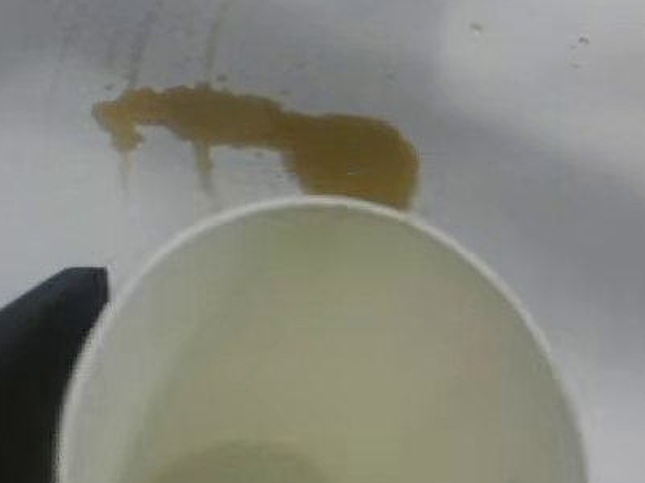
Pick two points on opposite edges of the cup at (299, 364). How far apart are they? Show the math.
True span: about 6.6 cm
Edge pixels: (77, 364), (551, 364)
Span in the image = 551 - 77 = 474 px
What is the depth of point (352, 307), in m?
0.144
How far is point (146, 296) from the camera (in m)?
0.112
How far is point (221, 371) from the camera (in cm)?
14.4
